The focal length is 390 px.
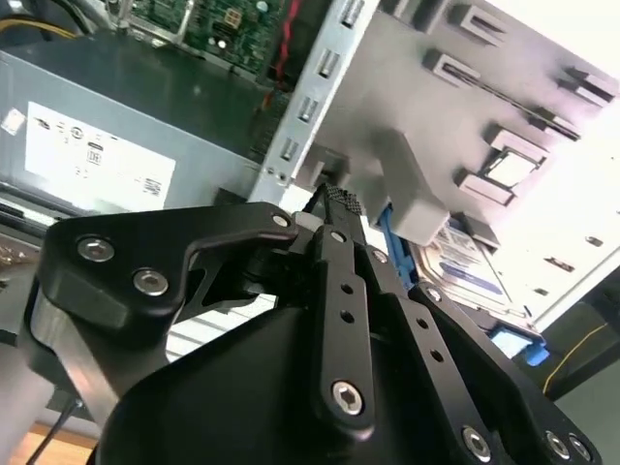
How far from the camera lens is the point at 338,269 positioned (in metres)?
0.10

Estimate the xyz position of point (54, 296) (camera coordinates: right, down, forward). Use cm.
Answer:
(-4.6, 1.2, 6.9)

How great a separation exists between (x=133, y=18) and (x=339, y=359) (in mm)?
305

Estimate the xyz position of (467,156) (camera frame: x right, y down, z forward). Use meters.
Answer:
(0.149, -0.069, 0.357)

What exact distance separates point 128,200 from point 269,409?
0.19 metres

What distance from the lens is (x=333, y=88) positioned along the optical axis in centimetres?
17.2

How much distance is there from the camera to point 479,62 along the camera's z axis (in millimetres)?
314

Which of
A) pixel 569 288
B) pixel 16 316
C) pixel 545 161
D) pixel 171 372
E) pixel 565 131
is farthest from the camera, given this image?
pixel 569 288

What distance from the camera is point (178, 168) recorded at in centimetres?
21.2

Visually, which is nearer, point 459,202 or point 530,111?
point 530,111

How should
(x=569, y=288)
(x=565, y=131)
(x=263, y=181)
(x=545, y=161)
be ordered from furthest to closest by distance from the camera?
(x=569, y=288), (x=545, y=161), (x=565, y=131), (x=263, y=181)

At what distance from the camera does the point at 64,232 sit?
0.07 m

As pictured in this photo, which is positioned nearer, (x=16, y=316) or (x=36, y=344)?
(x=36, y=344)

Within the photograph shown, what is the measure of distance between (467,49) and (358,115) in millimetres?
101

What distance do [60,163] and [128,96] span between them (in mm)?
55

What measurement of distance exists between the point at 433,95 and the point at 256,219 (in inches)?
11.00

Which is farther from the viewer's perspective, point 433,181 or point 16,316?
point 16,316

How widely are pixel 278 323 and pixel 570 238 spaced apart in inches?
17.25

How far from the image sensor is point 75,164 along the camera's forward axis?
213 millimetres

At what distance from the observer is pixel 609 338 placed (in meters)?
1.61

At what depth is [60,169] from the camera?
0.21 meters

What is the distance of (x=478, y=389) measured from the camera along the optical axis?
0.314 feet

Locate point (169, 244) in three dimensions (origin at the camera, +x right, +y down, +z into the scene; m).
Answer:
(-0.030, 0.003, 0.083)
